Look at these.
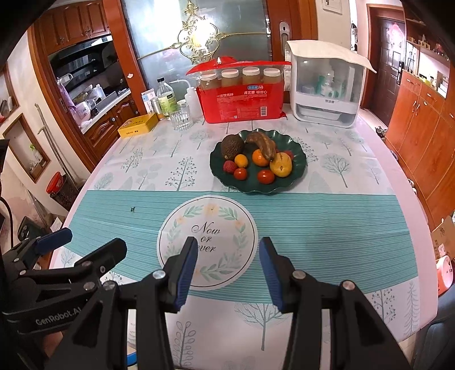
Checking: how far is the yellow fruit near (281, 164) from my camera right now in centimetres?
~36.1 cm
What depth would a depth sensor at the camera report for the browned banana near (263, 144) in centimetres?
~36.6 cm
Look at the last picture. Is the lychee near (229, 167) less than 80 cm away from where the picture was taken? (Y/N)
Y
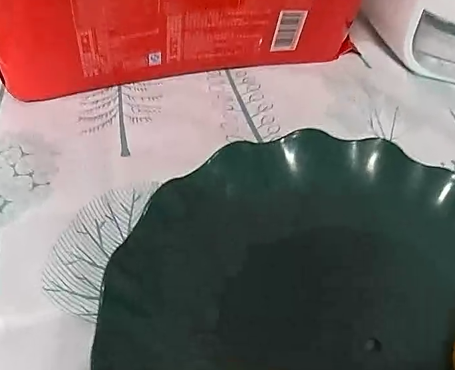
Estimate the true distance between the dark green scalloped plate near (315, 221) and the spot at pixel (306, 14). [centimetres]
~17.2 cm
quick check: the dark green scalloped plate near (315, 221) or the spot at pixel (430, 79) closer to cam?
The dark green scalloped plate near (315, 221)
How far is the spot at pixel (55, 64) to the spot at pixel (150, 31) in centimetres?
~6.8 cm
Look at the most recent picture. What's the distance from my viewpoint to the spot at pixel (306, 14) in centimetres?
~29.4 cm
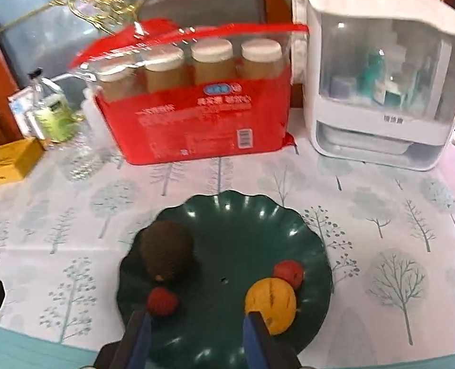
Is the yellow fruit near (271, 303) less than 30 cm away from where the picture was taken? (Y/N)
Y
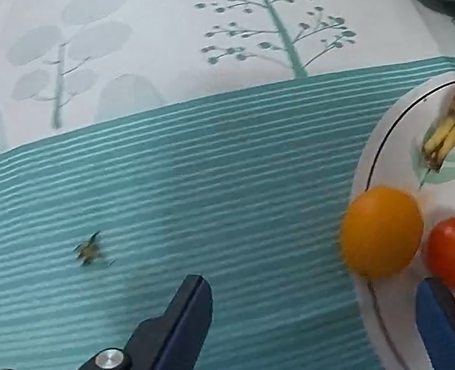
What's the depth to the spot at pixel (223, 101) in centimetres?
~18.5 cm
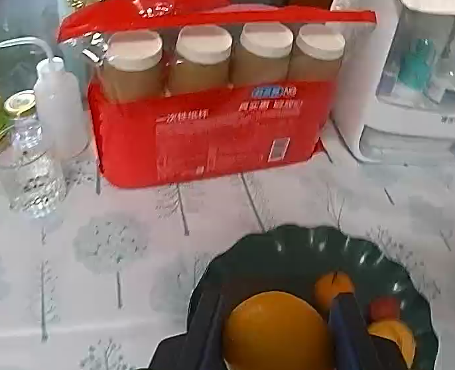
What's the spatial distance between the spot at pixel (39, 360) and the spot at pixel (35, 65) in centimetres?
~37.4 cm
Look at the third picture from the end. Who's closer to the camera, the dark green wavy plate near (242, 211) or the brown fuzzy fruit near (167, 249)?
The brown fuzzy fruit
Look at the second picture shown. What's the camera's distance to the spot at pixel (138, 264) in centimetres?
~17.6 cm
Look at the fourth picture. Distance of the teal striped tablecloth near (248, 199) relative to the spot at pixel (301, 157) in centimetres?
~3.1 cm
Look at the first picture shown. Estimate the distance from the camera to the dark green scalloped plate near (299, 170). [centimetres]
~37.1 cm
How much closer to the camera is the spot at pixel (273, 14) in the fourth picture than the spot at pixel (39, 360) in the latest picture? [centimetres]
12.6 cm
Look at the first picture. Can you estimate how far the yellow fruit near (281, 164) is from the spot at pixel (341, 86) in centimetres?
~38.9 cm
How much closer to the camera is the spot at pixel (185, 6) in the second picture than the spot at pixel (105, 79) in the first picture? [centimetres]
119.3 cm
